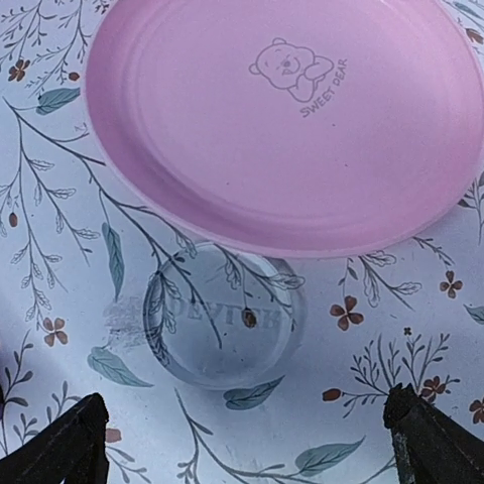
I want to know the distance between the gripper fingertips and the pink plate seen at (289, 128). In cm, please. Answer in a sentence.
The Euclidean distance from the gripper fingertips to the pink plate is 12.0 cm.
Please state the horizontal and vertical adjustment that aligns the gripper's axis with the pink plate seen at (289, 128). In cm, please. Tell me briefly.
You'd move 2.0 cm to the right and 6.9 cm up.
